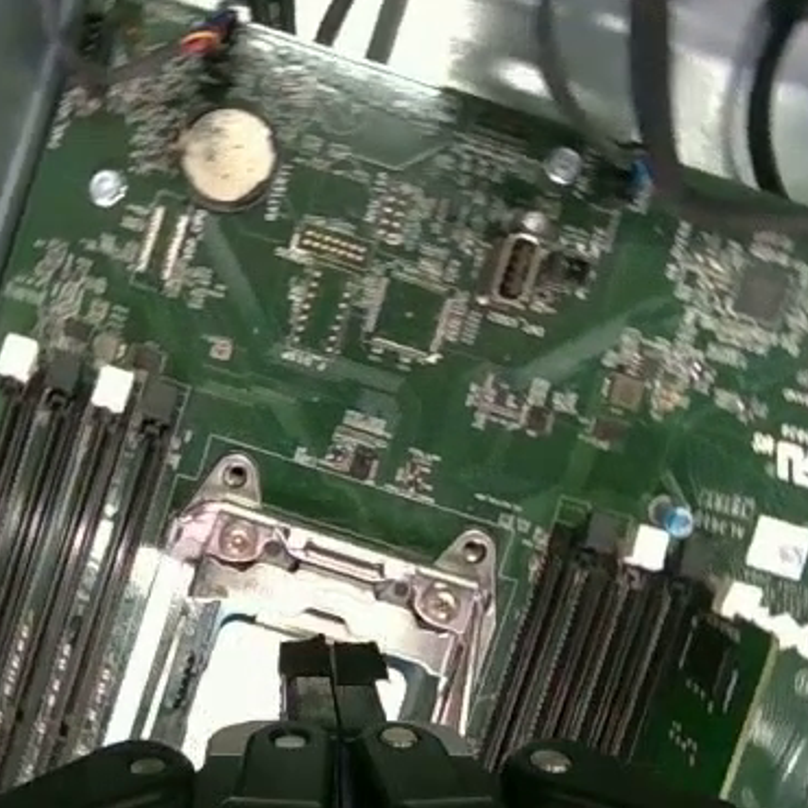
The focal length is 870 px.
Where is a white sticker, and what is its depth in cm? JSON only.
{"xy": [778, 549], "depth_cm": 19.7}
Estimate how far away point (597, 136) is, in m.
0.20
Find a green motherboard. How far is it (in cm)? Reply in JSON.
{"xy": [365, 282], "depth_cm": 19.5}
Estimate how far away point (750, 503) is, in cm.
19.7
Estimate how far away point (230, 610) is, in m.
0.19
